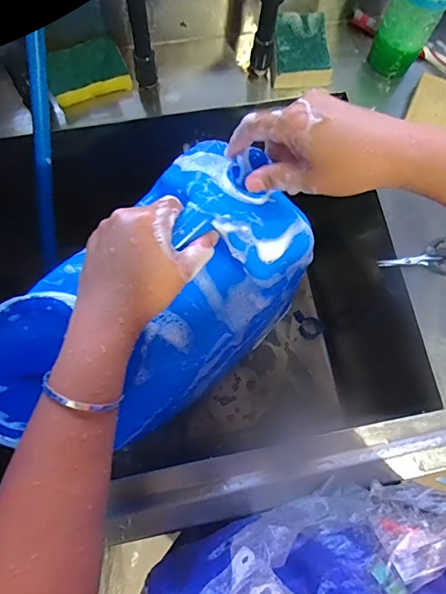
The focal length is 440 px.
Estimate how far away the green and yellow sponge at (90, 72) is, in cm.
55.1
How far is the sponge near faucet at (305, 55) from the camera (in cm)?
57.9
